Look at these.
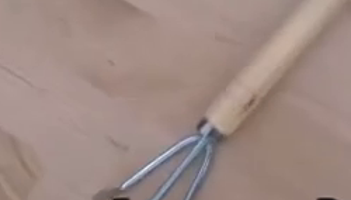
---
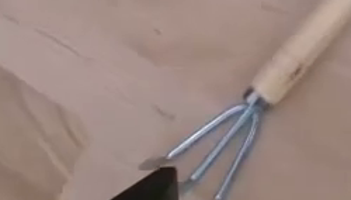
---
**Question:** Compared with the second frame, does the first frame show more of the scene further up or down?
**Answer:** up

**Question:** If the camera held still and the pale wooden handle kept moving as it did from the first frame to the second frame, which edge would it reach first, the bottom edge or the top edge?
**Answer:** the top edge

